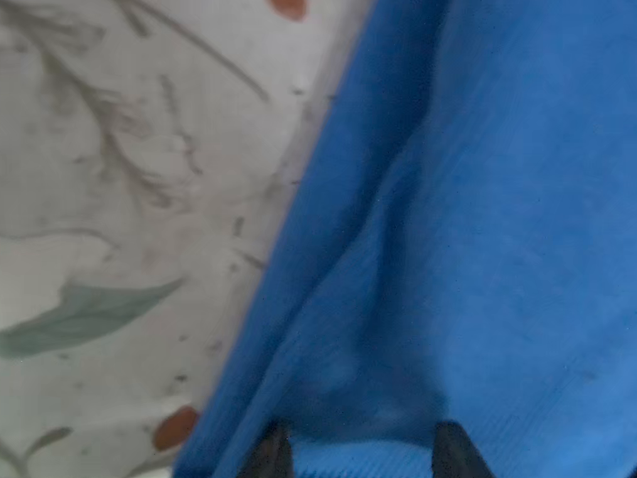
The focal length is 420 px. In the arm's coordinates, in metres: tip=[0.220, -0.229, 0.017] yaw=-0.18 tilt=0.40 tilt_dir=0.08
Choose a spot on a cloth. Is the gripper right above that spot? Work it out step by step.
Cloth: pixel (630, 4)
Spot straight below the gripper: (356, 429)
Gap right in the image ~ 0.048 m
Gap up in the image ~ 0.086 m
Image right, in the arm's axes = (cos(yaw), sin(yaw)) = (cos(-0.18), sin(-0.18)) = (0.984, -0.179)
Image up, in the arm's axes = (-sin(yaw), cos(yaw)) = (0.179, 0.984)
Move = gap right * image right + gap up * image up = 0.048 * (0.984, -0.179) + 0.086 * (0.179, 0.984) = (0.063, 0.076) m
New position = tip + move = (0.220, -0.229) + (0.063, 0.076) = (0.283, -0.153) m
Distance to move = sqrt(0.063**2 + 0.076**2) = 0.099 m
Lined up (within 0.02 m)? 0.099 >= 0.02, so no
